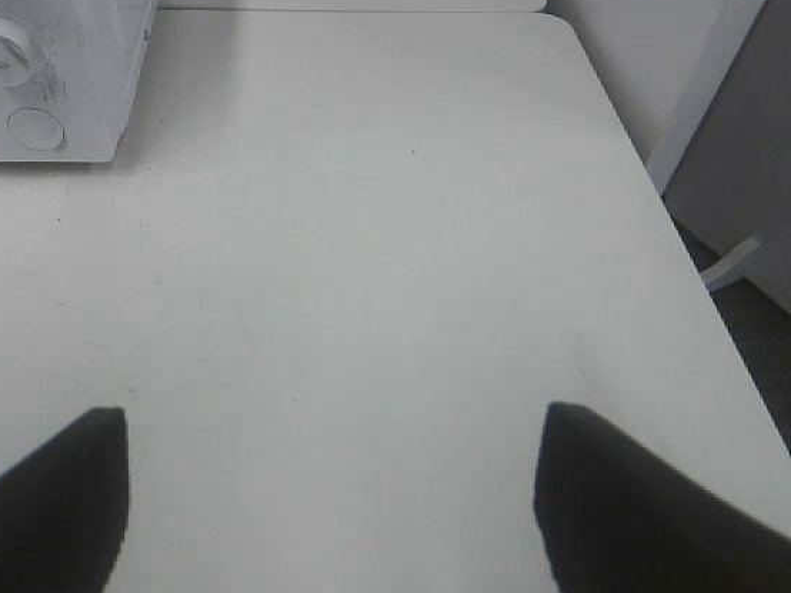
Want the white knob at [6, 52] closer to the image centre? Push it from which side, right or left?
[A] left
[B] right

A

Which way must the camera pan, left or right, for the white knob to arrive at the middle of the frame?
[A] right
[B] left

B

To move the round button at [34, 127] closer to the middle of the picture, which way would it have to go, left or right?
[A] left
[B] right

B

